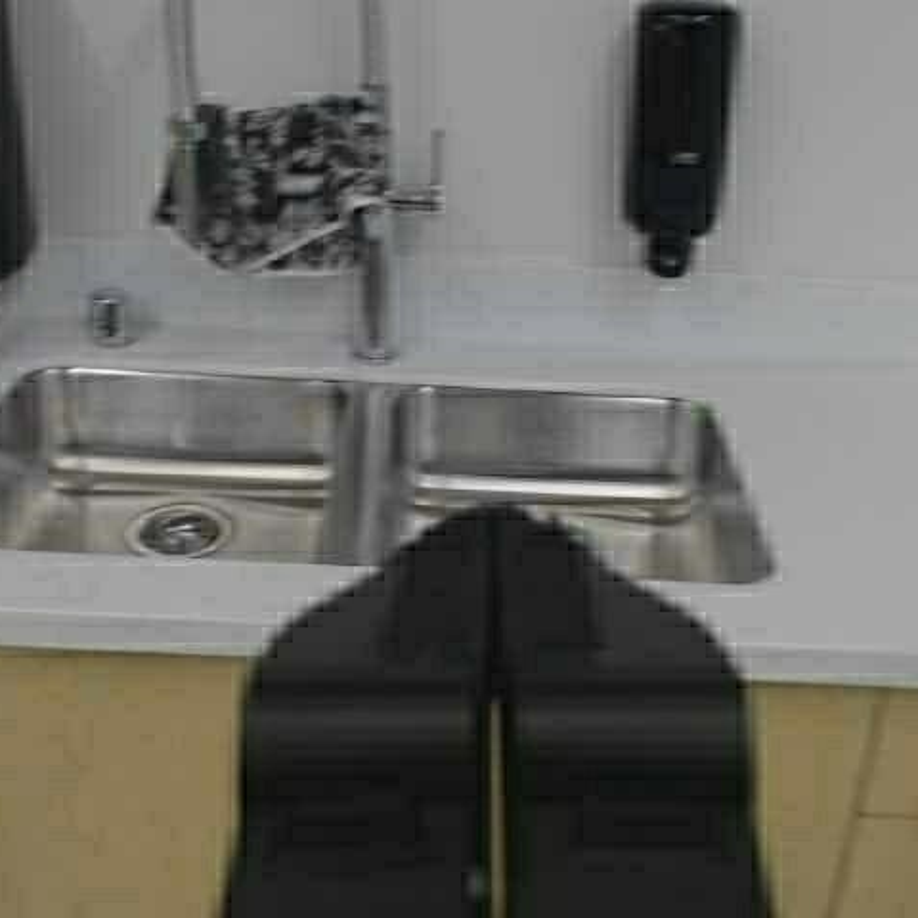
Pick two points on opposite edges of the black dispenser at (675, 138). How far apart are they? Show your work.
True size ≈ 8.8 cm
Opposite edges: (633, 136), (724, 142)
Size in the image = √((724 - 633)² + (142 - 136)²) = 91 px
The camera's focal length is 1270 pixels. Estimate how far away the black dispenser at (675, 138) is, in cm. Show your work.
Depth = focal length · true size / size in the image = 1270 · 8.8 / 91 = 122.8 cm
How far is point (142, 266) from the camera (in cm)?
136.4
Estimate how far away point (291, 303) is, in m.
1.381
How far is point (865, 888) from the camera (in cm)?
105.1
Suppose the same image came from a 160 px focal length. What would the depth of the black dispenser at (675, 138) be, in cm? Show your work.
Depth = focal length · true size / size in the image = 160 · 8.8 / 91 = 15.5 cm
